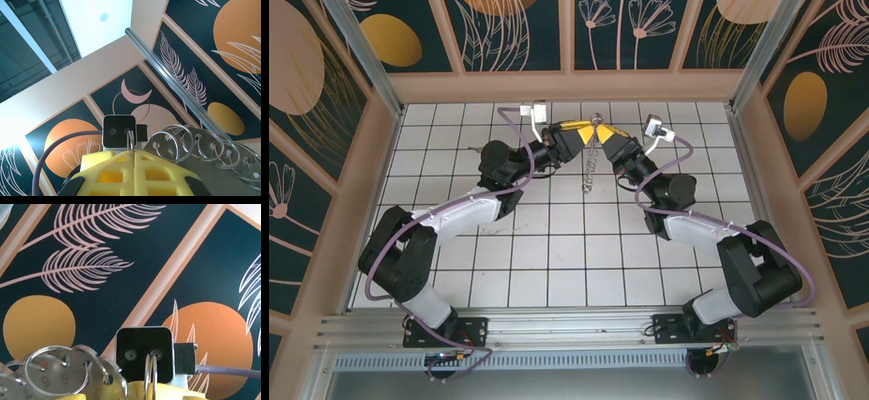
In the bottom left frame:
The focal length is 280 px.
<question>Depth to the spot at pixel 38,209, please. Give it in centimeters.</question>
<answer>68.6</answer>
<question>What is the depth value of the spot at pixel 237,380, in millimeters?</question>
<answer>653</answer>
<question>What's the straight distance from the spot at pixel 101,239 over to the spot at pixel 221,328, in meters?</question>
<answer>0.352</answer>
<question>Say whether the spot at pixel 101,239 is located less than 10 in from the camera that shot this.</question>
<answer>no</answer>
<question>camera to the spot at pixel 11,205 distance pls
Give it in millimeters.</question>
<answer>685</answer>
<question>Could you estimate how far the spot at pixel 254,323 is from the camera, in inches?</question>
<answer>25.8</answer>
